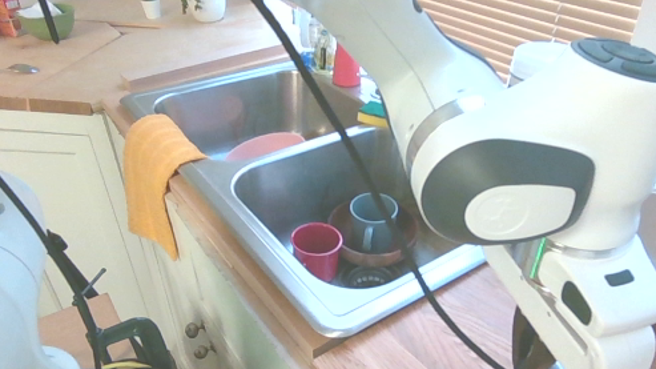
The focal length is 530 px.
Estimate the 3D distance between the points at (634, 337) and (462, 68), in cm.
23.0
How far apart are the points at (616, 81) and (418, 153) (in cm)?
12.4
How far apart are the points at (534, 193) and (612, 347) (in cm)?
14.1
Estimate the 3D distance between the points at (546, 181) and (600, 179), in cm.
4.9
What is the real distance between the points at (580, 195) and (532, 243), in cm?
8.1
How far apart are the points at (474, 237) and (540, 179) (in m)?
0.056
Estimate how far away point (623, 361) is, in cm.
37.6
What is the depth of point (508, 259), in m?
0.496
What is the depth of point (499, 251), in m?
0.511
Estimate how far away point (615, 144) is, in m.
0.323
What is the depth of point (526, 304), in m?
0.479
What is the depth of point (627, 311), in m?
0.364
